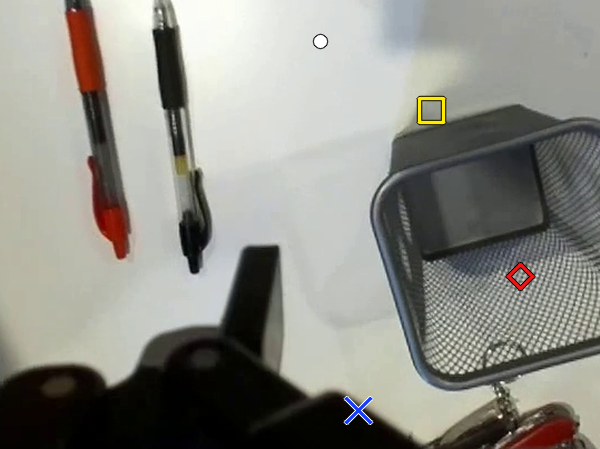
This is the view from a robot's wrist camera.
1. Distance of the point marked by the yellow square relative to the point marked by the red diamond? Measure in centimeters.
9.6
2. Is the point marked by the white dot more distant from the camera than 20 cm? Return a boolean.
true
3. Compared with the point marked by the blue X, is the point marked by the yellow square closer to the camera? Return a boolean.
false
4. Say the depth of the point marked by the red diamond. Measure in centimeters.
41.0
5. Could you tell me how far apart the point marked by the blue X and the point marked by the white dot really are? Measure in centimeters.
31.6
